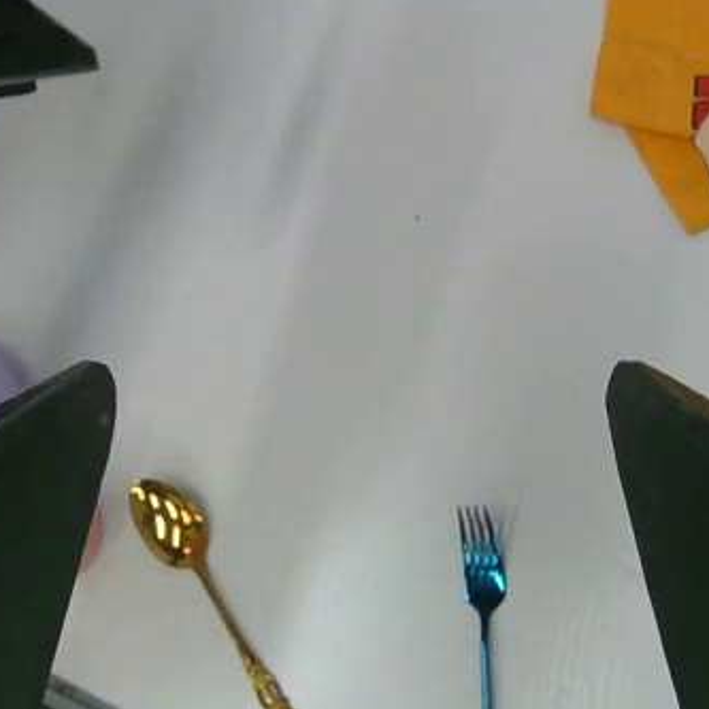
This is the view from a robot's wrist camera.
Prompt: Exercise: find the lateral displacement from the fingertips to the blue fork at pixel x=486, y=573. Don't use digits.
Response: Seven centimetres to the right

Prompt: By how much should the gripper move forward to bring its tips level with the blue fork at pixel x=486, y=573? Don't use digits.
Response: Nine centimetres

